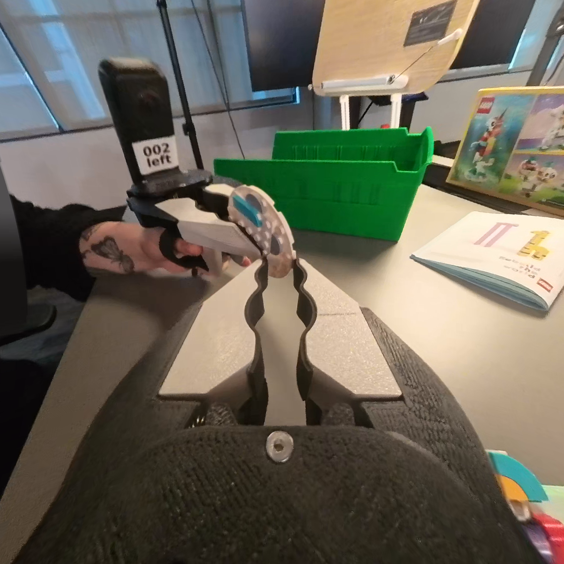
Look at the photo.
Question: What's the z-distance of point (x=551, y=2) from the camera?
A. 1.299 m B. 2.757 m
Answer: B

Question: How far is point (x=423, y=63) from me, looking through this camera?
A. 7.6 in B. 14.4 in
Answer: B

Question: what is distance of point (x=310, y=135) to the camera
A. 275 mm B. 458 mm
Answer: B

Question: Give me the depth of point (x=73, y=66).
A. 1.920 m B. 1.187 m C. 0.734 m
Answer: A

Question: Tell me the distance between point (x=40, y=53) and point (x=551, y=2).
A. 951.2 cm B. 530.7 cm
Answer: B

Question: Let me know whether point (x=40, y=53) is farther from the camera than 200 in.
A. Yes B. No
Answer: B

